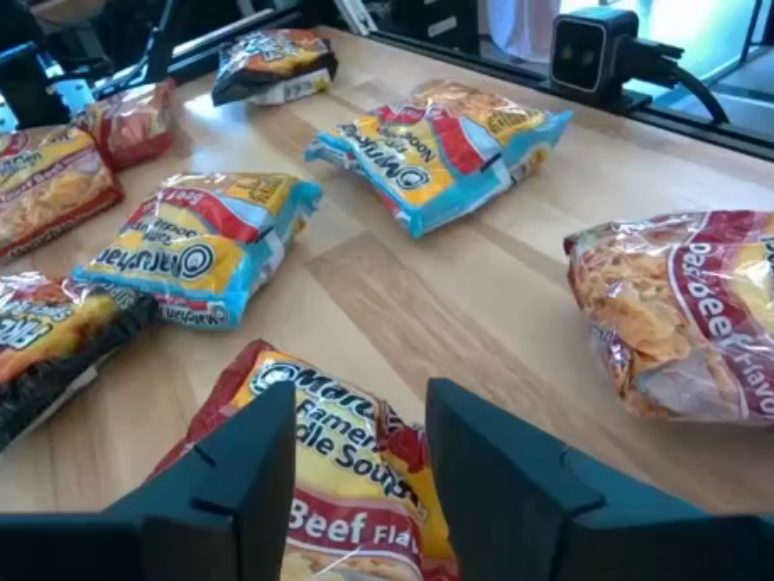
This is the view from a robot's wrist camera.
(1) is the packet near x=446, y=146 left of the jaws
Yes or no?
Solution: no
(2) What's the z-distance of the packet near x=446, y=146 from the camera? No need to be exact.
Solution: 13 inches
